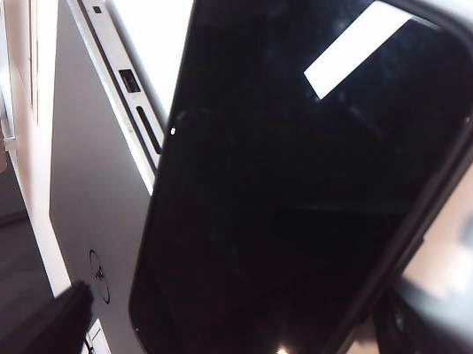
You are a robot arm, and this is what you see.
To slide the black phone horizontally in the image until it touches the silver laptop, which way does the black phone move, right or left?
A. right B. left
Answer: B
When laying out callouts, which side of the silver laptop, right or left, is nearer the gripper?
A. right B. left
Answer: A
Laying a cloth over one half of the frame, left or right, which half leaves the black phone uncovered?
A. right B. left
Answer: B
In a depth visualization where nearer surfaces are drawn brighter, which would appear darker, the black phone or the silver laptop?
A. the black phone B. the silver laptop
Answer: B
